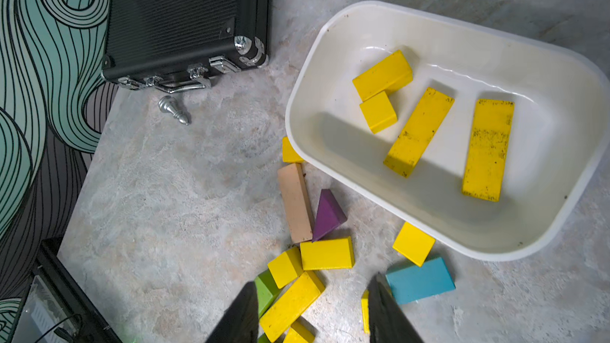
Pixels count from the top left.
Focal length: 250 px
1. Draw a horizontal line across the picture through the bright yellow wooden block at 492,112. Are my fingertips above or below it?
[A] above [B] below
B
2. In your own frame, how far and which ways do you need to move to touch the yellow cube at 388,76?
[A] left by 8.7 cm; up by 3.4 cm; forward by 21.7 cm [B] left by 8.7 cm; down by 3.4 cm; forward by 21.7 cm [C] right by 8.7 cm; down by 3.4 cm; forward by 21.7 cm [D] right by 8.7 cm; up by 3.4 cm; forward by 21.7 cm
D
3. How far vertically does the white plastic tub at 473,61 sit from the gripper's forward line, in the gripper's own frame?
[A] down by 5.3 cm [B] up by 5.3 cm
B
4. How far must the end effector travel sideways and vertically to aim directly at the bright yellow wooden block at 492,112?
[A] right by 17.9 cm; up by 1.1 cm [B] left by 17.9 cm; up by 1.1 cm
A
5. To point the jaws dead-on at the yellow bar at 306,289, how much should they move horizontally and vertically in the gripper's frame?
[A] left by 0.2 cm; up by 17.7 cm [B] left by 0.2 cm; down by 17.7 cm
B
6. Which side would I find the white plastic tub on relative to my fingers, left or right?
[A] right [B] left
A
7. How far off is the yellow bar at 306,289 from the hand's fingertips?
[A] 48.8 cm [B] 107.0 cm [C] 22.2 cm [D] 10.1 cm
C
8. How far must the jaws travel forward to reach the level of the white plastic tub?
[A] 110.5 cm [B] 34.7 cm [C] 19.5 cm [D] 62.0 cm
C
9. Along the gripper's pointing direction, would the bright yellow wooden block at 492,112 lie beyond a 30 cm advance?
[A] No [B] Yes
A
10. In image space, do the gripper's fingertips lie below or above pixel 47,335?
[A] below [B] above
B
